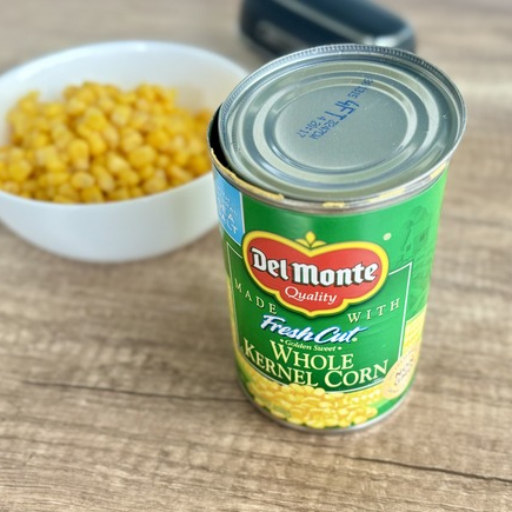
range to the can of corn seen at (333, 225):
0.404 m
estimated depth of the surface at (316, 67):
0.442 m
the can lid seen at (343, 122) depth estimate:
0.424 m
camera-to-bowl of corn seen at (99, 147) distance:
0.525 m
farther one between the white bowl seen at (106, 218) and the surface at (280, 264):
the white bowl seen at (106, 218)
